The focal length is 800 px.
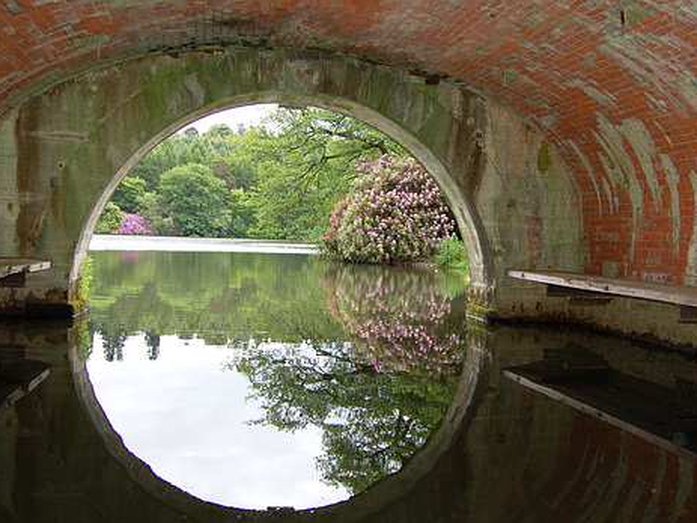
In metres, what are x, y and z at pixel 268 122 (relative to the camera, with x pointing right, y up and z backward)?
(-2.02, 3.51, -20.37)

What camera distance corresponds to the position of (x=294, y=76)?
912cm

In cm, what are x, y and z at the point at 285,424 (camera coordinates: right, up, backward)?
(-38, -98, -481)

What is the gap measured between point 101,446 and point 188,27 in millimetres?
4834

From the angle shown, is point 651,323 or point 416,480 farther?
point 651,323

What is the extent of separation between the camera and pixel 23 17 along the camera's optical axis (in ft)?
20.6

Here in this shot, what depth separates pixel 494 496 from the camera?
11.8 ft

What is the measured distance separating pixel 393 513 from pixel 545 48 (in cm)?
518

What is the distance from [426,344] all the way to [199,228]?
55.1 m

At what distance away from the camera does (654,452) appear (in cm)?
438

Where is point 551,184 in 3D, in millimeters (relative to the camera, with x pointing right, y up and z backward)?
(2570, 970, -10006)

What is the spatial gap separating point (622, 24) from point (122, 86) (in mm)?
5262

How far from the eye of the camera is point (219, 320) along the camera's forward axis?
9.73 m

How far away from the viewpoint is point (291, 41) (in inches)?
335

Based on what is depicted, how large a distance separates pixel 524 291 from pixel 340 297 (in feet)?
12.1

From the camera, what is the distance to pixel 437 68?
890 cm

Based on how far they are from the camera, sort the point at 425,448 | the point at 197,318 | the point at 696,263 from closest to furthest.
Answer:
the point at 425,448 → the point at 696,263 → the point at 197,318

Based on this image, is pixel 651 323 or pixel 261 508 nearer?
pixel 261 508

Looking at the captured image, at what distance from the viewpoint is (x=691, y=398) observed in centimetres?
579

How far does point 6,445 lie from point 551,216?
7424mm

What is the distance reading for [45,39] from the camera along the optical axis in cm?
699

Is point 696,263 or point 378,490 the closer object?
point 378,490

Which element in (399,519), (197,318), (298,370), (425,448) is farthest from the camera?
(197,318)
